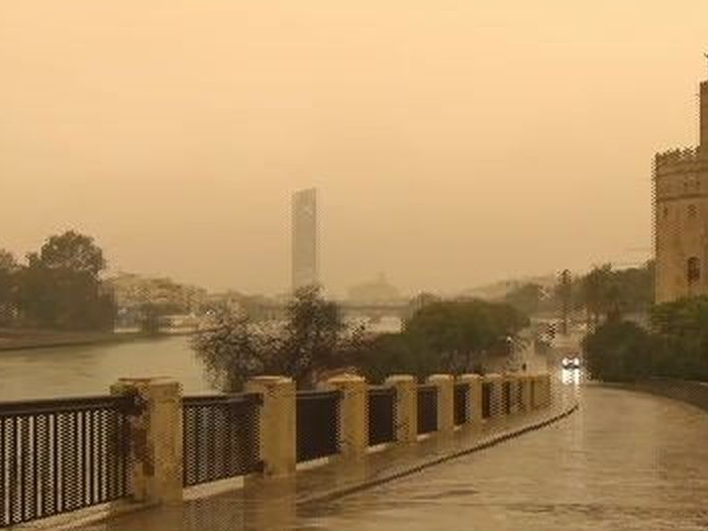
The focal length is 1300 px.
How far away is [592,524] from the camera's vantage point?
12314 millimetres

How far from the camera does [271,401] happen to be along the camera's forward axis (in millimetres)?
15778

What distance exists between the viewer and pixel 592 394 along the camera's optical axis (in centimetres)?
6534

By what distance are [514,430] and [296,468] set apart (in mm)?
11217

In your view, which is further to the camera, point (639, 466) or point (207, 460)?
point (639, 466)

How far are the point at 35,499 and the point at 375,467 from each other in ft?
22.7

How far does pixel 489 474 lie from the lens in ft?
56.4

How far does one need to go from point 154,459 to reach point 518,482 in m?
5.25

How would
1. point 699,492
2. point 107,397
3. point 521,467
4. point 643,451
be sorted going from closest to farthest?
point 107,397
point 699,492
point 521,467
point 643,451

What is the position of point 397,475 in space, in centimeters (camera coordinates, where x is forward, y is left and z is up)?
(1653, -55, -267)

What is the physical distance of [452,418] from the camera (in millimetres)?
26725

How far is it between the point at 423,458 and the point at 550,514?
6.19 m

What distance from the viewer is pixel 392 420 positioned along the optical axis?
880 inches

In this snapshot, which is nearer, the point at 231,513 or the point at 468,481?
the point at 231,513

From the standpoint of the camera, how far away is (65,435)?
1159 cm

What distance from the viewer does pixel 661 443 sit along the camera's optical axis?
2418cm

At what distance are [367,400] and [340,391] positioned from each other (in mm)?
1500

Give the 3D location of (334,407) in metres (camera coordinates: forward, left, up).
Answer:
(18.85, 0.28, -2.05)

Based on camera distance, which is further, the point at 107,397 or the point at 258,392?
the point at 258,392

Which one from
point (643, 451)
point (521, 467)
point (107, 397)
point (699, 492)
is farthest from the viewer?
point (643, 451)

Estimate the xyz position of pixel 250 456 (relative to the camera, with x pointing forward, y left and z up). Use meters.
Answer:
(15.61, 1.23, -2.28)

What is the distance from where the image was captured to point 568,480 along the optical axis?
1655 cm

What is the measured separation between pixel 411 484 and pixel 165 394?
410 centimetres
